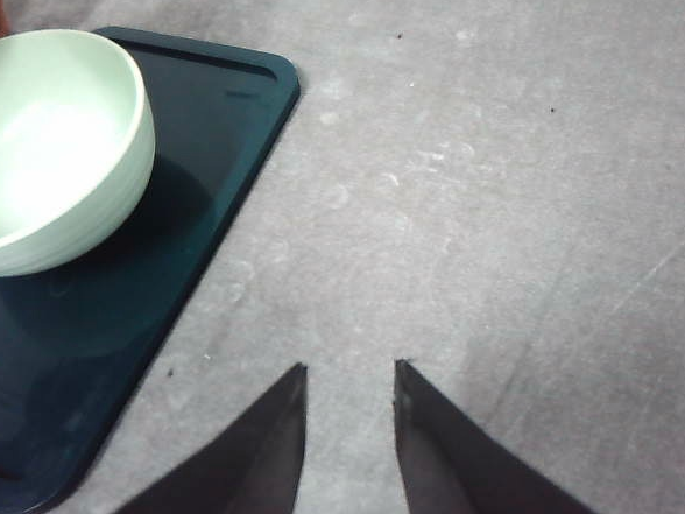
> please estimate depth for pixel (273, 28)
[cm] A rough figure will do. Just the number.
35
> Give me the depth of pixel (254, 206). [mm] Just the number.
276
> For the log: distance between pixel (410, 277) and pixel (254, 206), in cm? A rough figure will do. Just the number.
9
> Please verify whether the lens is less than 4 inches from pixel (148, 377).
no
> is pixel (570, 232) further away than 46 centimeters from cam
no
